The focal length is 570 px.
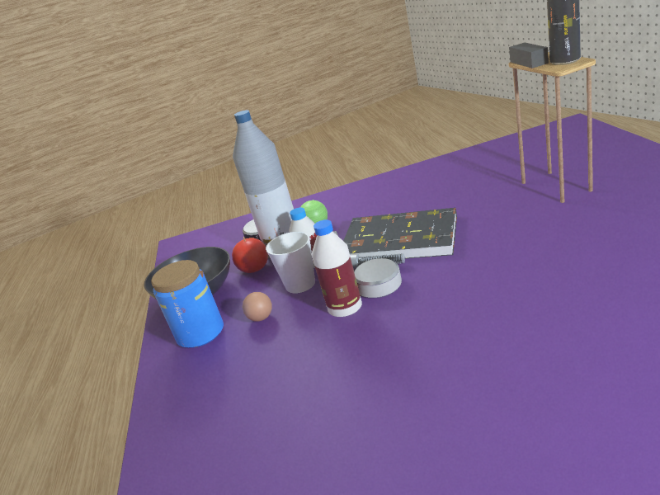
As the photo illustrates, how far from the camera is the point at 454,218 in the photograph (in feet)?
3.741

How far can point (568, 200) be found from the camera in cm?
113.8

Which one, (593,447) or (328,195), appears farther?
(328,195)

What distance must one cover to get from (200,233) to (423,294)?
68.0cm

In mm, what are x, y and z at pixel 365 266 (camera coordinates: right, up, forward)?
(66, -35, 1033)

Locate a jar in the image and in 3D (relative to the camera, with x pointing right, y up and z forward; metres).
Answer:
[187,304], at (-0.240, -0.095, 0.953)

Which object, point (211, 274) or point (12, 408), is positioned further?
point (12, 408)

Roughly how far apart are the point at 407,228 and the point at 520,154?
1.008ft

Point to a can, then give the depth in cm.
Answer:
[378,278], 99.0 cm

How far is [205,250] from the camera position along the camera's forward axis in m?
1.212

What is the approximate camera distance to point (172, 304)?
949mm

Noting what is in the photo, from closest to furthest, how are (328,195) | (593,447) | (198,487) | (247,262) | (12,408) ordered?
1. (593,447)
2. (198,487)
3. (247,262)
4. (328,195)
5. (12,408)

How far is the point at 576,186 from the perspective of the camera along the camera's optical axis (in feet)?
3.870

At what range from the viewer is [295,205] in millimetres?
1438

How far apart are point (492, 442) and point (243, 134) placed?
718 millimetres

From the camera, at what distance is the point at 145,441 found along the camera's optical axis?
824 millimetres

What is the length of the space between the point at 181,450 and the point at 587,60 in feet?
3.104

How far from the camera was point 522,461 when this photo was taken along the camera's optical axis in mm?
650

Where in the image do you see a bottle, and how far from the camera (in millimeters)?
(261, 179), 1122 millimeters

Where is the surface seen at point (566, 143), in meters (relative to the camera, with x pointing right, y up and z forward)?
(0.577, 0.255, 1.380)
